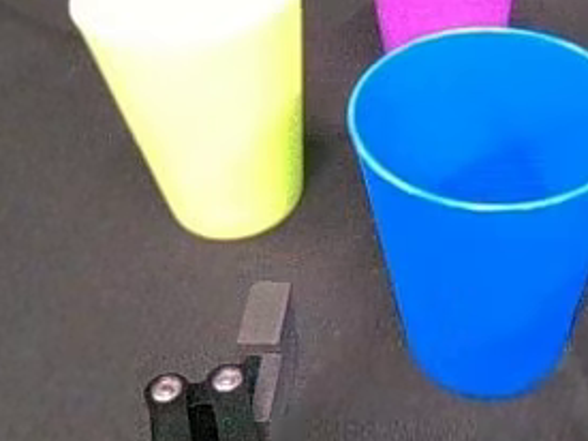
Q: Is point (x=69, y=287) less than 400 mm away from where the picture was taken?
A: Yes.
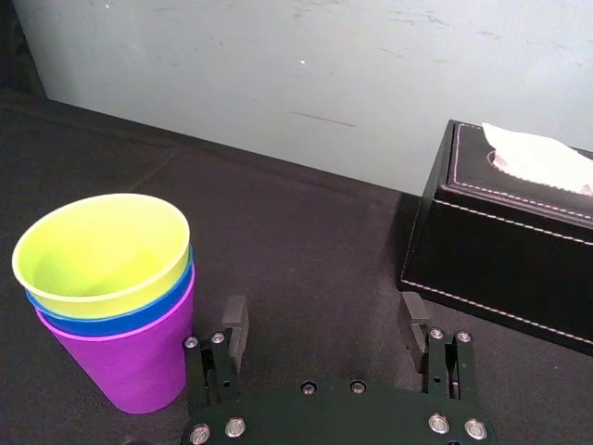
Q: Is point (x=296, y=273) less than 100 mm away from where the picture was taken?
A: No.
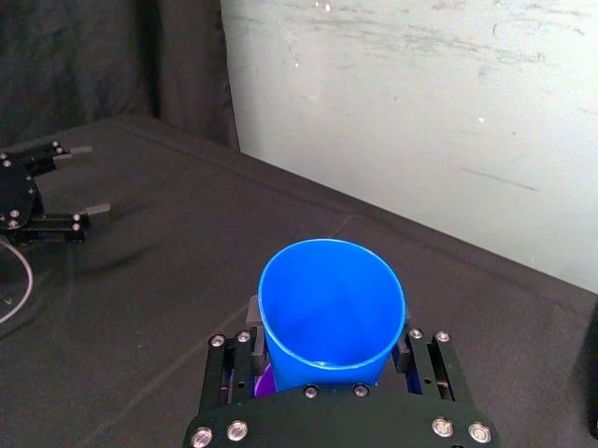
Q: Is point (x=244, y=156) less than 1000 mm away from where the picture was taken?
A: Yes.
